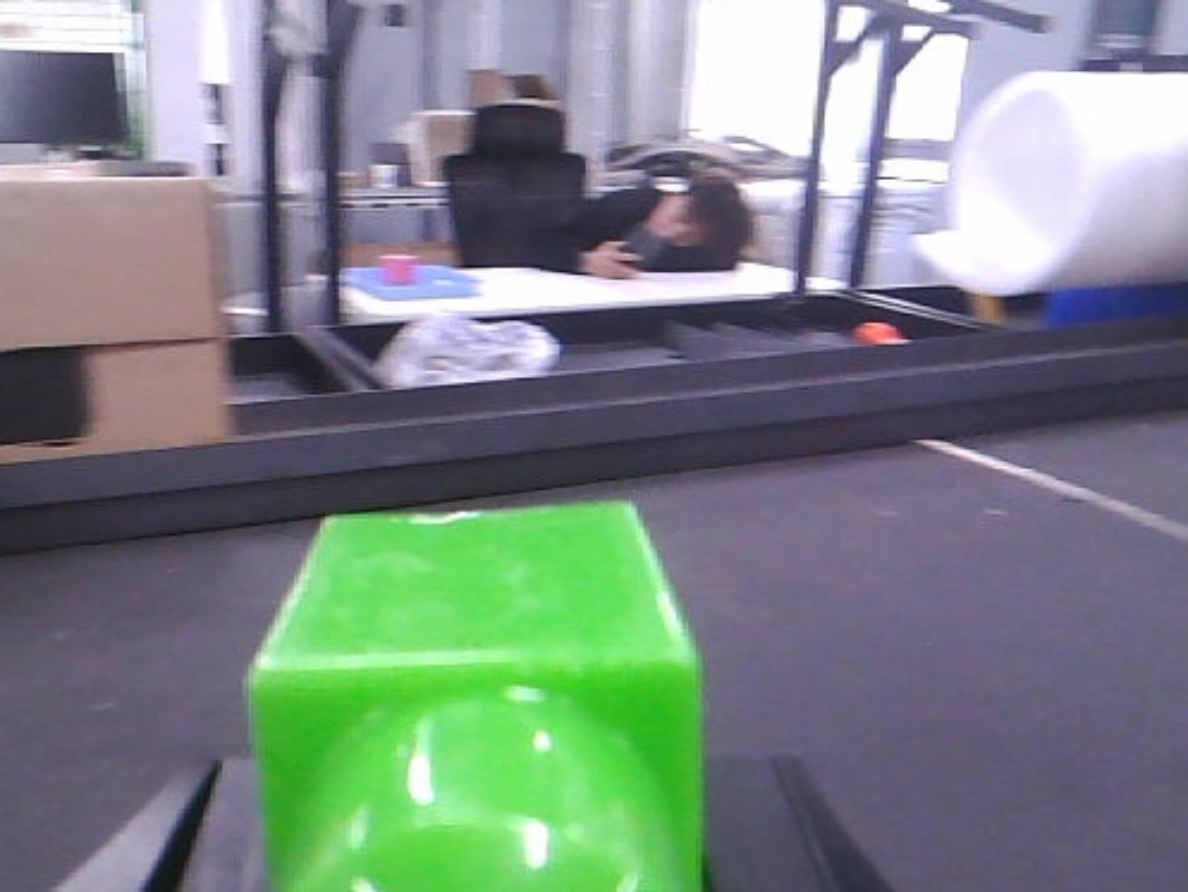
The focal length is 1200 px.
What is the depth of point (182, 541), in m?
1.03
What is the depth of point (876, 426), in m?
1.29
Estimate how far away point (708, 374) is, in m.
1.44
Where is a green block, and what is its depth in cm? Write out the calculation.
Pixel: (472, 682)
Edges: (264, 814), (701, 814)
Span in the image = 701 − 264 = 437 px
Physical span ≈ 3.4 cm
Depth = focal length × physical span / span in the image = 1200 × 3.4 / 437 = 9.3 cm
